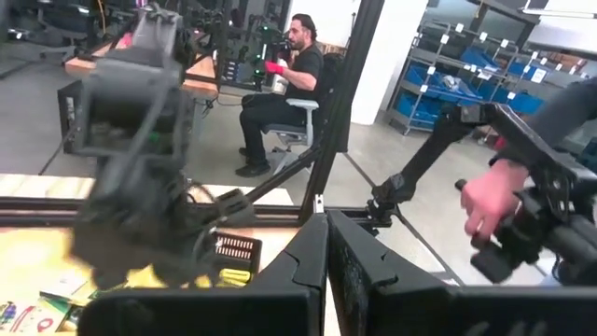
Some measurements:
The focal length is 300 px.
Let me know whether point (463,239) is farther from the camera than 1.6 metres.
yes
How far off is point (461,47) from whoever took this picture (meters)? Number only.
4.50
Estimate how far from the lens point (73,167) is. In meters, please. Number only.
2.15
